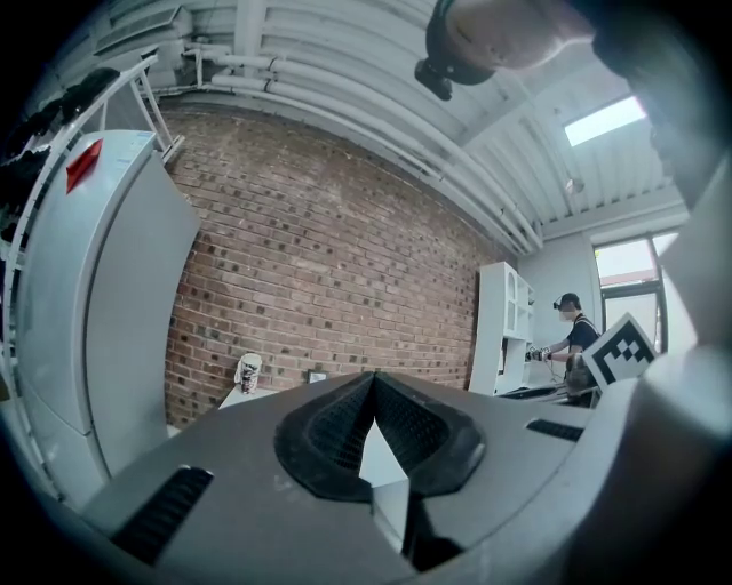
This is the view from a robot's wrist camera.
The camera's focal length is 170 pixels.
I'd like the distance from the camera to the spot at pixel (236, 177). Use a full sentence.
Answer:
In camera coordinates, the spot at pixel (236, 177) has a depth of 74.8 cm.
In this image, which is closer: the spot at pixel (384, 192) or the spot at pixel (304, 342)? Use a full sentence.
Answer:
Between the spot at pixel (384, 192) and the spot at pixel (304, 342), the one closer to the camera is the spot at pixel (304, 342).
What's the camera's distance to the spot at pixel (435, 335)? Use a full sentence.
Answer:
The spot at pixel (435, 335) lies at roughly 121.6 cm from the camera.
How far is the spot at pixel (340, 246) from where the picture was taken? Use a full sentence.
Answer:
From the lens, the spot at pixel (340, 246) is about 98.0 cm away.
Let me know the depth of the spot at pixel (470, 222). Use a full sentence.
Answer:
The distance from the camera to the spot at pixel (470, 222) is 163.6 cm.
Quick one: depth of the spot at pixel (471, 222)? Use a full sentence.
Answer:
Measured from the camera, the spot at pixel (471, 222) is 164.7 cm away.
